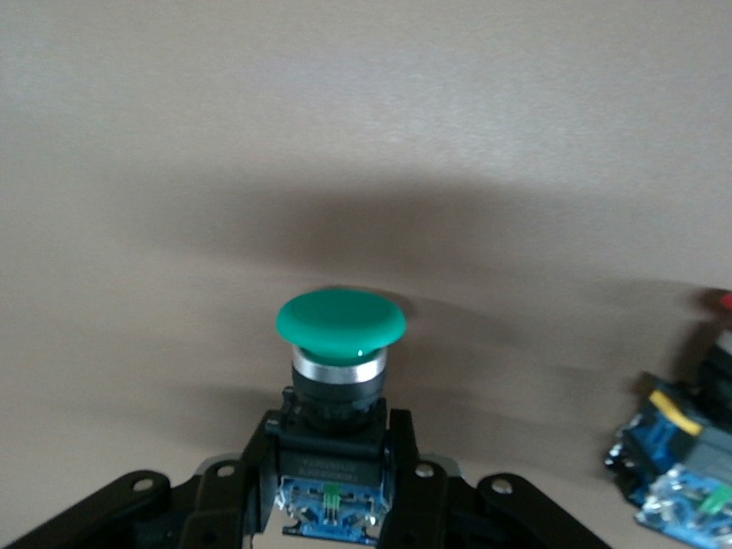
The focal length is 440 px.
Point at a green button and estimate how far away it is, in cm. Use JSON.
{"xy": [339, 325], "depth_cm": 12.4}
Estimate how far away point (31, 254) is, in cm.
17.0
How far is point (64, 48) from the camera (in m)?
0.15
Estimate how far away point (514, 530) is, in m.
0.10
